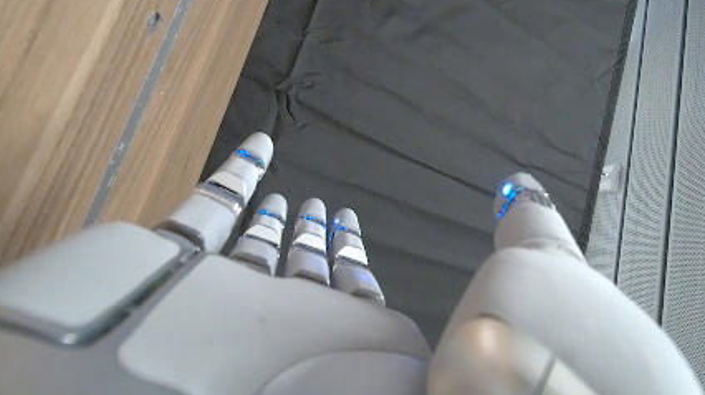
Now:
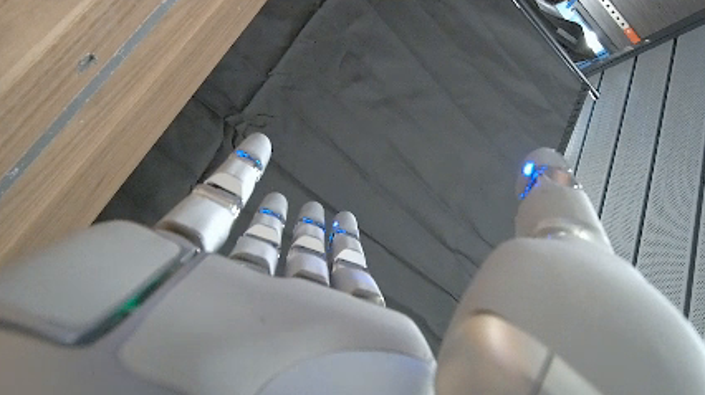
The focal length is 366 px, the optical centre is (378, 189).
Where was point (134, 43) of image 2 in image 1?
[188, 1]
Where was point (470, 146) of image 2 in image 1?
[524, 52]
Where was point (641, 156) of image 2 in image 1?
out of view
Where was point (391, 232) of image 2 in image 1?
[458, 162]
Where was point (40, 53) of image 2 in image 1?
[117, 9]
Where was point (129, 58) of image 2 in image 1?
[187, 19]
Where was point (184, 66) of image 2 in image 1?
[231, 32]
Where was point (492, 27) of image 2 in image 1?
out of view
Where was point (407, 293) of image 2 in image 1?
[488, 219]
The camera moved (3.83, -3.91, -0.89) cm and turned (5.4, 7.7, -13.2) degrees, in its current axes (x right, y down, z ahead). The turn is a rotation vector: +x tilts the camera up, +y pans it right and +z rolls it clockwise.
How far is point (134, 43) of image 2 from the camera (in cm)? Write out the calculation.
Match in image 1: (188, 1)
Lens distortion: small, but non-square pixels can throw off triangulation
Depth: about 29.6 cm
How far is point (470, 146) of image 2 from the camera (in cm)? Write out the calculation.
Match in image 1: (524, 52)
Lens distortion: small, but non-square pixels can throw off triangulation
Depth: about 94.2 cm
